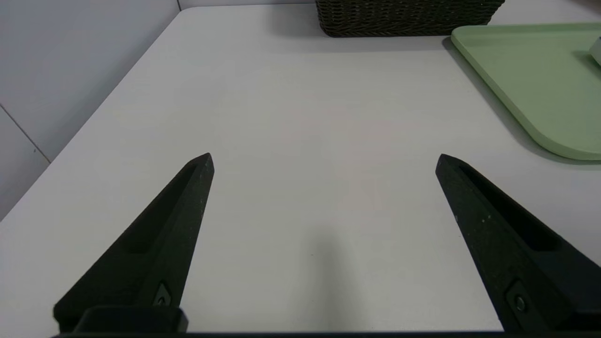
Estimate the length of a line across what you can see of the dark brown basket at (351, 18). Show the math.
Real span: about 23.7 cm
Opposite edges: (319, 18), (490, 18)
Span in pixels = 490 - 319 = 171 px
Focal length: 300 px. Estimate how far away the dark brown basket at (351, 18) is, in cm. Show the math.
Distance from the camera = focal length * real span / span in pixels = 300 * 23.7 / 171 = 41.6 cm
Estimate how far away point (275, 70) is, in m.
0.372
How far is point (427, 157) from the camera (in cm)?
25.3
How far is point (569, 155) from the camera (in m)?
0.244
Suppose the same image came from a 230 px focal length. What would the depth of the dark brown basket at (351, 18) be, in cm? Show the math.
Distance from the camera = focal length * real span / span in pixels = 230 * 23.7 / 171 = 31.9 cm
